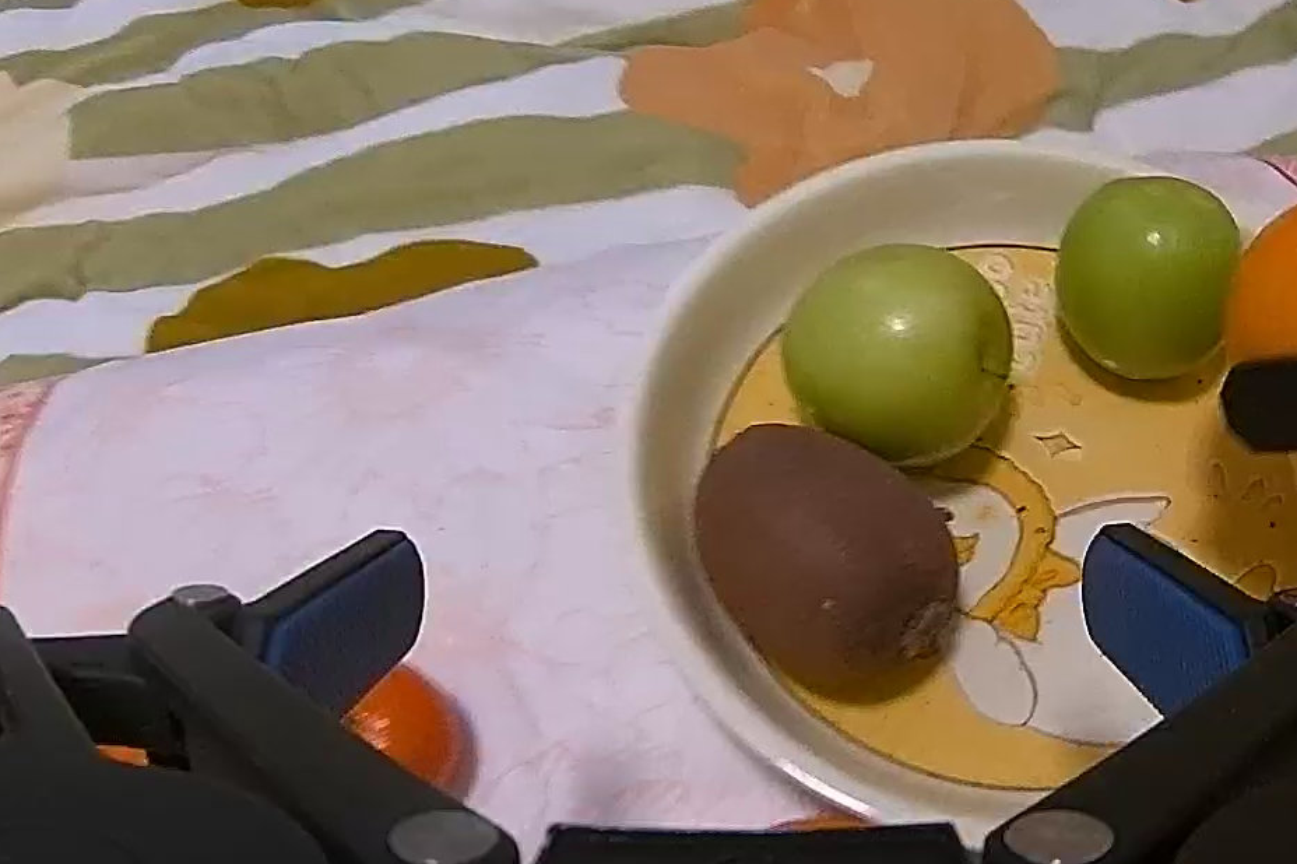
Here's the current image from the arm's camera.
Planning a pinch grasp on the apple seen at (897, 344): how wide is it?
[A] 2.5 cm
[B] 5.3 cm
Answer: B
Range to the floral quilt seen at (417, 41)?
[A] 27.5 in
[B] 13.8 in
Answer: A
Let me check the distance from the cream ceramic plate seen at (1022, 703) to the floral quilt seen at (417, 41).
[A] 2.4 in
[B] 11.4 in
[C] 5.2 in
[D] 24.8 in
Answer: D
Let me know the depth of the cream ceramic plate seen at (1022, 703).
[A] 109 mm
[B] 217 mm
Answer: B
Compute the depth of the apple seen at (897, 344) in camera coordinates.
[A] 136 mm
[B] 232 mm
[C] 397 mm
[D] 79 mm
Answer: B
